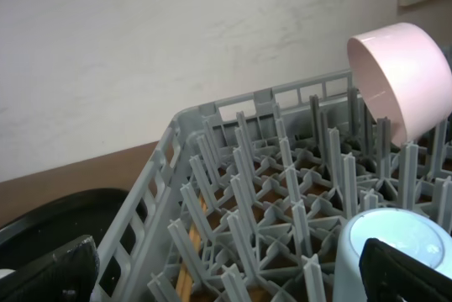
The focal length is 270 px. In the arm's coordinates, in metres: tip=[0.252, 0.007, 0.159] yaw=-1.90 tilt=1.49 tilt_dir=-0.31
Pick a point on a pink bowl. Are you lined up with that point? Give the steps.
Pink bowl: pixel (400, 80)
Where the gripper would land, going straight down: below the picture
Offset right in the picture ≈ 0.141 m
Offset up in the picture ≈ 0.155 m
Picture right, in the arm's axes = (cos(yaw), sin(yaw)) = (cos(-1.90), sin(-1.90)) = (-0.323, -0.946)
Picture up, in the arm's axes = (-sin(yaw), cos(yaw)) = (0.946, -0.323)
Move = offset right × picture right + offset up × picture up = 0.141 × (-0.323, -0.946) + 0.155 × (0.946, -0.323) = (0.101, -0.183) m
Target = tip + move = (0.252, 0.007) + (0.101, -0.183) = (0.353, -0.176) m
Length of the move = √(0.101² + (-0.183)²) = 0.209 m
Lined up (within 0.02 m)? 0.209 ≥ 0.02, so no
